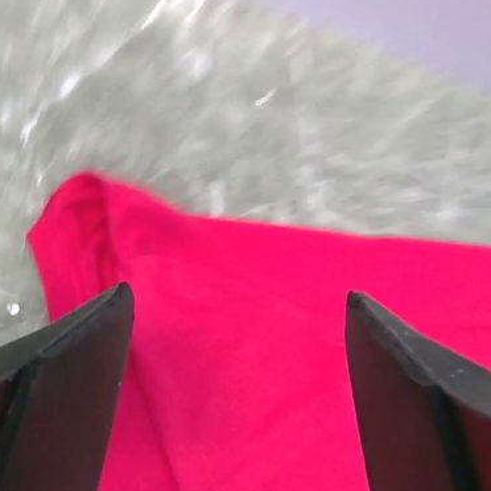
[request] How big is the gap between the gripper tips and the crimson cloth @ x=235, y=454?
[reply] 10.9 inches
